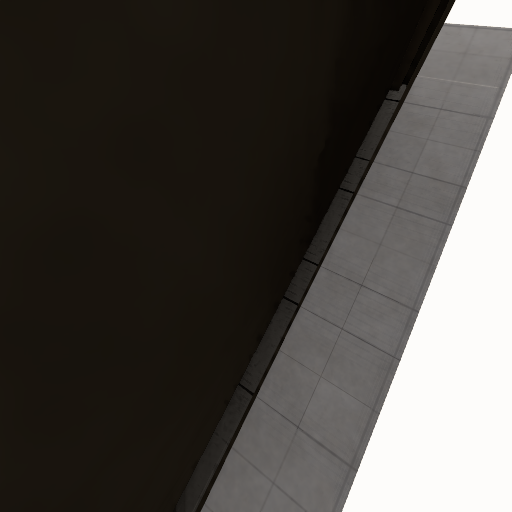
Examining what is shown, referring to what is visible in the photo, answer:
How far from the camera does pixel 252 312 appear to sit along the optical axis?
71.3 cm

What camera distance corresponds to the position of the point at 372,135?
1830 mm

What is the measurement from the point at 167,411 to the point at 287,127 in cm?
55.4

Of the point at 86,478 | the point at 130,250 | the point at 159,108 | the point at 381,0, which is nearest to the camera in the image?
the point at 159,108

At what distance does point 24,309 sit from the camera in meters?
0.110

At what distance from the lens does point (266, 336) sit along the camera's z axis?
1.516m

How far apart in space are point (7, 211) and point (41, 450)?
205 mm

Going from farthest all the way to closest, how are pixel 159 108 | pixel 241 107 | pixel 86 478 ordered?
pixel 86 478 → pixel 241 107 → pixel 159 108

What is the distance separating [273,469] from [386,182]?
2.293 metres

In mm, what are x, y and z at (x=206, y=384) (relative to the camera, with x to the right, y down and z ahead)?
(-144, 375, 573)

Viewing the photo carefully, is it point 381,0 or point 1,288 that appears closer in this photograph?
point 1,288

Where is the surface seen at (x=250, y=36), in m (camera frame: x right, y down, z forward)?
(-0.005, -0.184, 0.164)

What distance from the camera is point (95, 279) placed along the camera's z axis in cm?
13.8

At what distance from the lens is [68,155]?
0.098 meters

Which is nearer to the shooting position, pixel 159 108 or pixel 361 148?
pixel 159 108

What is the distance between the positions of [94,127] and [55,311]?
0.113 metres

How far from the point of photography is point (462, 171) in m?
1.589

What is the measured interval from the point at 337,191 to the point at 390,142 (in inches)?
26.52

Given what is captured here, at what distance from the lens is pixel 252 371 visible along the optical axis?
1466 millimetres

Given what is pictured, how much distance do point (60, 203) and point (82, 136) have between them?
3.6 cm

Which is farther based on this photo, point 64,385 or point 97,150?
point 64,385

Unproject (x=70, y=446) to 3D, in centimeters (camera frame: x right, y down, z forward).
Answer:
(-17.9, 18.4, 18.9)

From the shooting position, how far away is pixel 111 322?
0.549ft
